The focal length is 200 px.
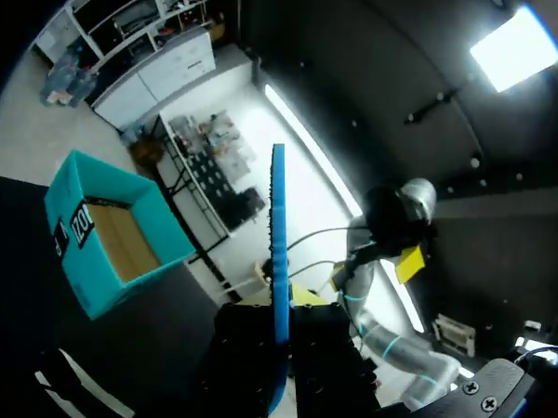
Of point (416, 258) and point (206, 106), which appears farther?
point (206, 106)

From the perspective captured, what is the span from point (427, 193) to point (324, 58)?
311.8 cm

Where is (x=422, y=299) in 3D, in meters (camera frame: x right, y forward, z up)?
(3.000, 2.982, -1.911)

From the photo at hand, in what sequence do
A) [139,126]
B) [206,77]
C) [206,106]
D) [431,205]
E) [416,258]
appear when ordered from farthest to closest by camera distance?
[206,106], [206,77], [139,126], [431,205], [416,258]

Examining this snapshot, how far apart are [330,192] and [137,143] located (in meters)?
3.382

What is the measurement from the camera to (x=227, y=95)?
10.673 ft

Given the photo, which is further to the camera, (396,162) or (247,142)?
(247,142)

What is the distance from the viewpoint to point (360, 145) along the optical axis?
9.782ft

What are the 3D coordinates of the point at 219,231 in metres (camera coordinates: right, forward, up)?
(-0.959, 3.026, -0.362)

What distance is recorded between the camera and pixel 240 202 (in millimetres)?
2698

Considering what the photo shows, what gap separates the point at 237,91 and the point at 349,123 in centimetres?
219.3

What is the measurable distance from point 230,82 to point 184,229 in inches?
107.74

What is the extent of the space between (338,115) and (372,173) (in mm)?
1162

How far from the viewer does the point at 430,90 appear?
4.447ft

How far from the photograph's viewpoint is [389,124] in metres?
2.221

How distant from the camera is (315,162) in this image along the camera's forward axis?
3352 millimetres

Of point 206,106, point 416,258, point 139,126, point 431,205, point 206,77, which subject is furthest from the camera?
point 206,106

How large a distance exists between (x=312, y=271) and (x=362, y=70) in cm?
321.8

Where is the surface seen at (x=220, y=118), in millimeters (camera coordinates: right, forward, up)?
(-1059, 3174, 1635)

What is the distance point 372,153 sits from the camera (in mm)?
2864

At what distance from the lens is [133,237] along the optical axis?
1.691 feet

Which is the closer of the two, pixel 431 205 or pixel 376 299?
pixel 431 205

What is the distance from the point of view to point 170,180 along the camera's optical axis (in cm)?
303.9
